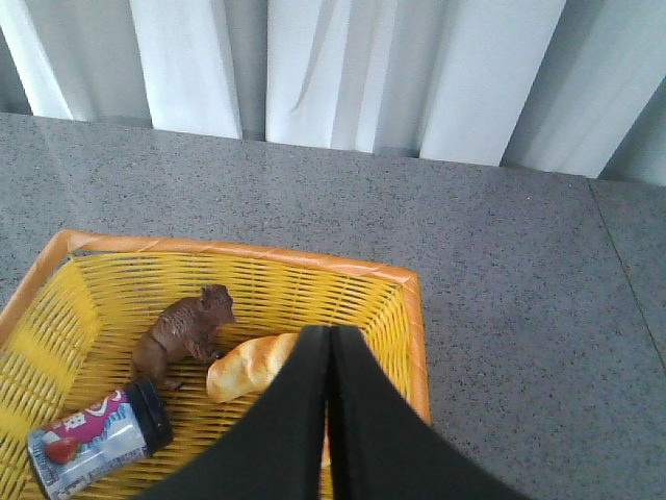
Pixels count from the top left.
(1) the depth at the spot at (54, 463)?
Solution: 12.0 in
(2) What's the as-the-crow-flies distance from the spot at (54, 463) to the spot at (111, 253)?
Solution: 6.1 in
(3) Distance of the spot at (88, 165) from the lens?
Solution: 21.3 in
